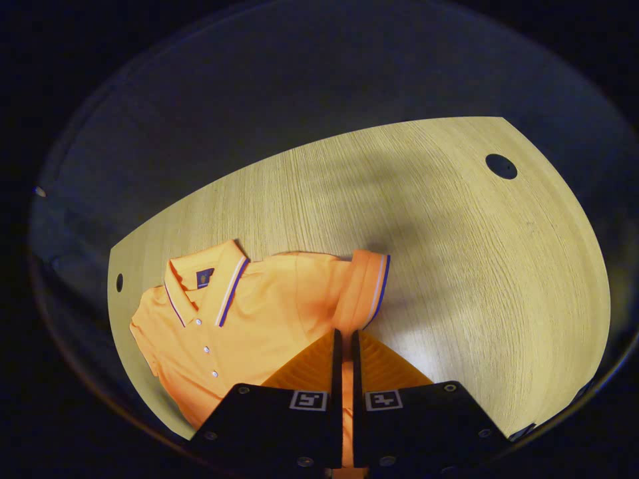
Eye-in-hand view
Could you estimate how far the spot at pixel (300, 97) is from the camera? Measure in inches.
8.7

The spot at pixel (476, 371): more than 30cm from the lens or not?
Nope.

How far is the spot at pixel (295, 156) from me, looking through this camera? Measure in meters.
0.320

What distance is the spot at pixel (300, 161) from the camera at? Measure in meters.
0.311

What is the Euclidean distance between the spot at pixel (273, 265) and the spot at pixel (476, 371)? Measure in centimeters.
26.6

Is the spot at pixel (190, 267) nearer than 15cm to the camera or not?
Nope.

